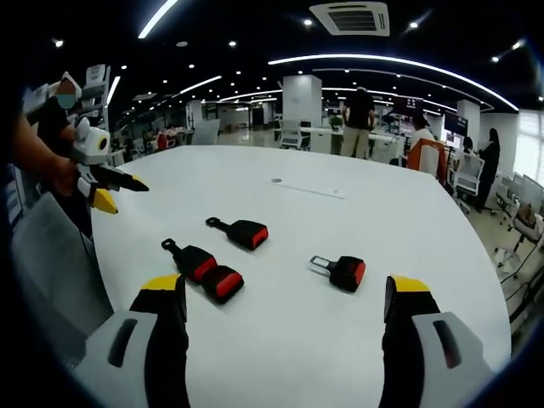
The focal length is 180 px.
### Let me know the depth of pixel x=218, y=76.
It's about 4725 millimetres away.

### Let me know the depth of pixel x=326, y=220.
It's about 414 millimetres away.

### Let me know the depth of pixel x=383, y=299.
It's about 203 millimetres away.

